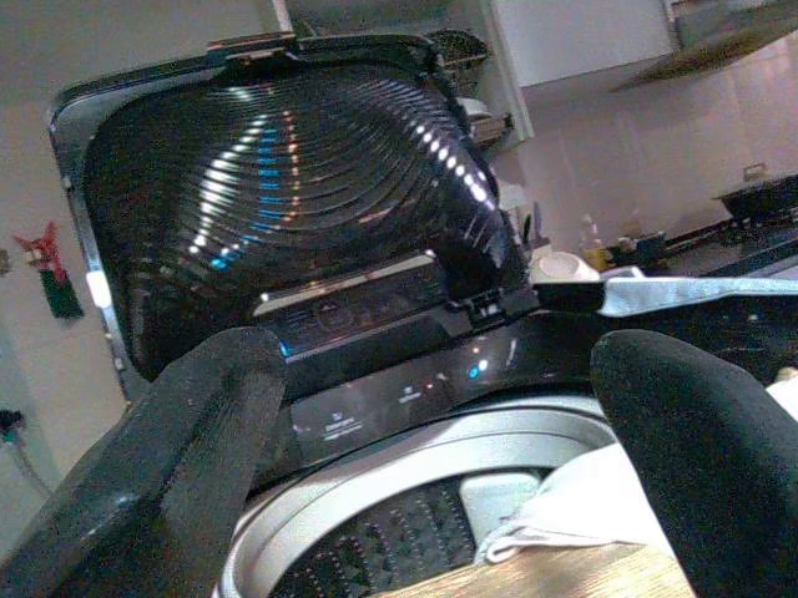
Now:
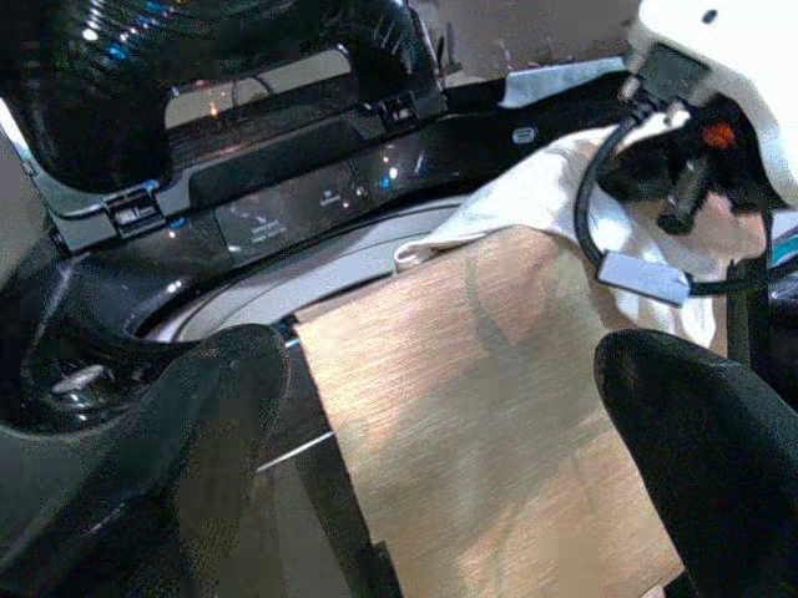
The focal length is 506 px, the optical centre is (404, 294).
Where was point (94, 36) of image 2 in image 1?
[198, 252]
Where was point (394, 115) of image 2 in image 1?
[482, 311]
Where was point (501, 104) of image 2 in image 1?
[601, 311]
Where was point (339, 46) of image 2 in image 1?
[428, 252]
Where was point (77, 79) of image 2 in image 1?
[179, 287]
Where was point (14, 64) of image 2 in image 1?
[127, 273]
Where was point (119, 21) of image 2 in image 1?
[222, 239]
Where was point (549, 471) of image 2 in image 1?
out of view
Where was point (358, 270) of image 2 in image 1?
[438, 468]
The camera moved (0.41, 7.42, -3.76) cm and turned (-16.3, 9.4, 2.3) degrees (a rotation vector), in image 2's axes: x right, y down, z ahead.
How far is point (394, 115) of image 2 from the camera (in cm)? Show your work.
Match in image 1: (482, 311)
Lens distortion: small
Without the rotation = (482, 311) rotated by (16.3, -9.4, -2.3) degrees = (397, 163)
Disparity in y = 163 - 115 = 48 px
Pixels from centre = 163 - 294 = -131 px
Depth = (focal length * move down - pixels from centre * move ahead) / disparity = (506 * 7.42 - (-131) * (-3.76)) / 48 = (3754.52 - 492.56) / 48 = 3261.96 / 48 = 68.0 cm
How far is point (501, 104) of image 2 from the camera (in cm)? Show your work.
Match in image 1: (601, 311)
Lens distortion: small
Without the rotation = (601, 311) rotated by (16.3, -9.4, -2.3) degrees = (512, 161)
Disparity in y = 161 - 104 = 57 px
Pixels from centre = 161 - 294 = -133 px
Depth = (focal length * move down - pixels from centre * move ahead) / disparity = (506 * 7.42 - (-133) * (-3.76)) / 57 = (3754.52 - 500.08) / 57 = 3254.44 / 57 = 57.1 cm
